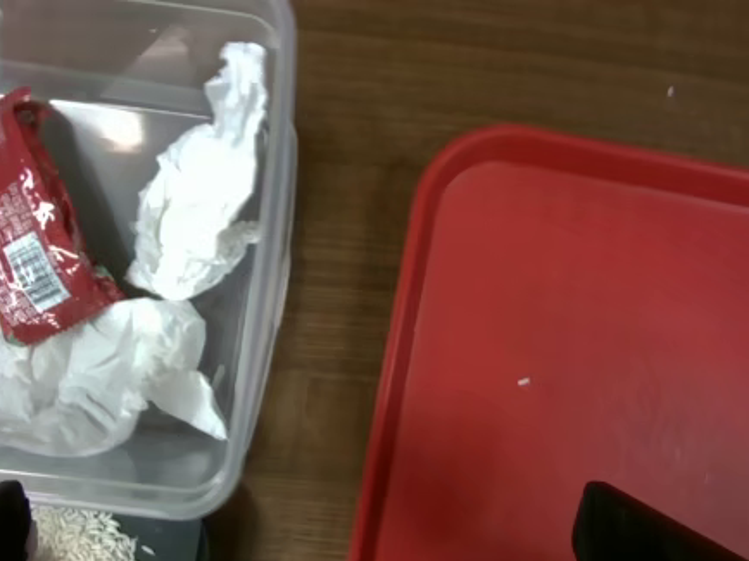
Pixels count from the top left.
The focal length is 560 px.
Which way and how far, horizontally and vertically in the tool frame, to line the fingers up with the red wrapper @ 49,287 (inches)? To center the red wrapper @ 49,287 on the tool axis, the gripper moves 4.5 in to the left and 1.0 in down.
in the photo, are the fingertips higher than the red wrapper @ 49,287 No.
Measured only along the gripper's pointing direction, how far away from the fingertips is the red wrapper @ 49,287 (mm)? About 154 mm, forward only.
